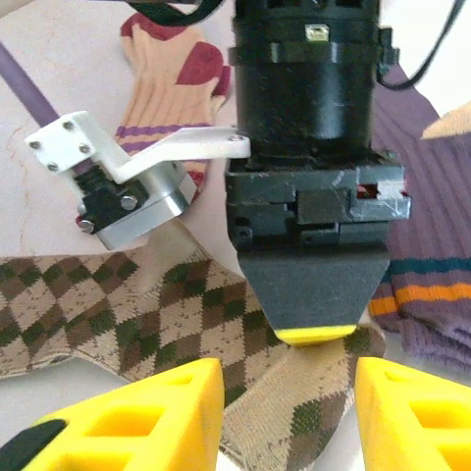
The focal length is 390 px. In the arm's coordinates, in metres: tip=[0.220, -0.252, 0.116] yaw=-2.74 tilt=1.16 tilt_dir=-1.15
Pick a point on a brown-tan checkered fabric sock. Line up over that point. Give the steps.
Brown-tan checkered fabric sock: at (142, 311)
Where the gripper would land: (301, 452)
Offset right in the image: about -0.088 m
Offset up in the image: about 0.076 m
Image right, in the arm's axes = (cos(yaw), sin(yaw)) = (cos(-2.74), sin(-2.74)) = (-0.920, -0.391)
Image up, in the arm's axes = (-sin(yaw), cos(yaw)) = (0.391, -0.920)
Move = offset right * image right + offset up * image up = -0.088 * (-0.920, -0.391) + 0.076 * (0.391, -0.920) = (0.111, -0.036) m
Target = tip + move = (0.220, -0.252) + (0.111, -0.036) = (0.331, -0.288) m
Distance to move = sqrt(0.111^2 + (-0.036)^2) = 0.117 m
Lined up before moving (within 0.02 m)? 0.117 >= 0.02, so no
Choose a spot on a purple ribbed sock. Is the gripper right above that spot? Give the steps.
Purple ribbed sock: at (470, 298)
Where the gripper would land: (301, 452)
Offset right in the image: about 0.091 m
Offset up in the image: about 0.072 m
Image right, in the arm's axes = (cos(yaw), sin(yaw)) = (cos(-2.74), sin(-2.74)) = (-0.920, -0.391)
Image up, in the arm's axes = (-sin(yaw), cos(yaw)) = (0.391, -0.920)
Move = offset right * image right + offset up * image up = 0.091 * (-0.920, -0.391) + 0.072 * (0.391, -0.920) = (-0.056, -0.102) m
Target = tip + move = (0.220, -0.252) + (-0.056, -0.102) = (0.164, -0.354) m
Distance to move = sqrt((-0.056)^2 + (-0.102)^2) = 0.116 m
Lined up (within 0.02 m)? 0.116 >= 0.02, so no
